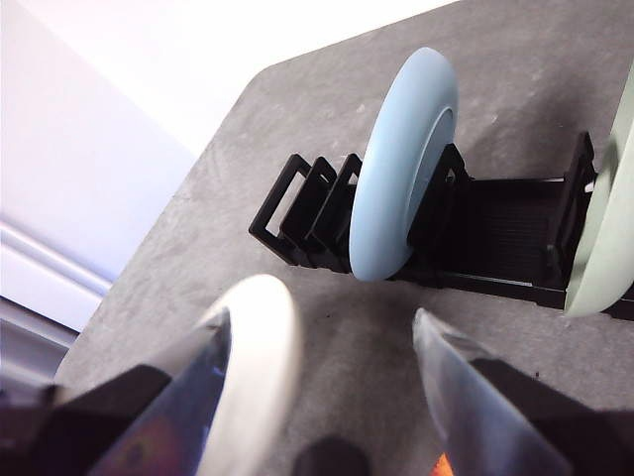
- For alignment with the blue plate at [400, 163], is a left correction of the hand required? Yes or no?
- No
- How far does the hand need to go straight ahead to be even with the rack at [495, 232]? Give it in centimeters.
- 26.6 cm
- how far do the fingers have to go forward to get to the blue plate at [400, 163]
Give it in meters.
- 0.181 m
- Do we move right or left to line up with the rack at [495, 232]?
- Right
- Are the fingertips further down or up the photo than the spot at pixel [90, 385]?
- Up
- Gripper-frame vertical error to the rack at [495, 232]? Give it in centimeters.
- 7.1 cm down
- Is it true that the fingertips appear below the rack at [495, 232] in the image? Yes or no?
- Yes
